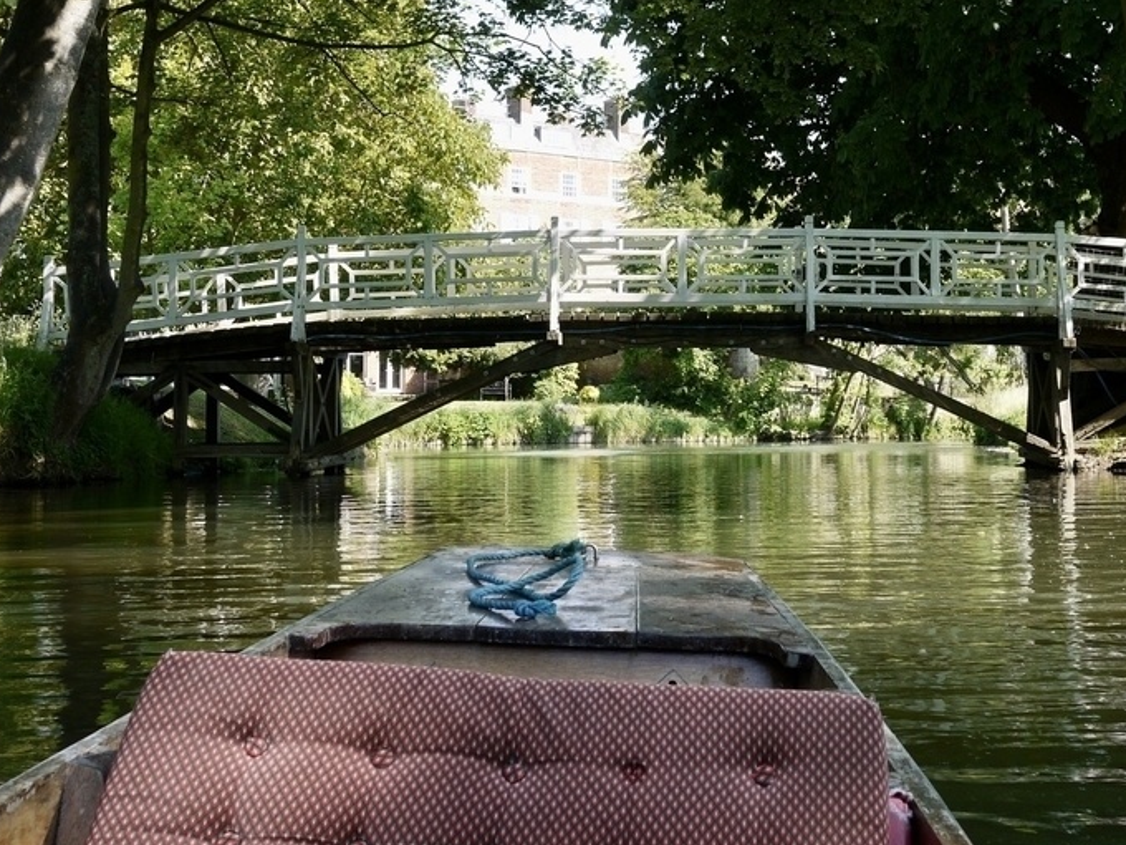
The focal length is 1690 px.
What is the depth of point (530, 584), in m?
4.855
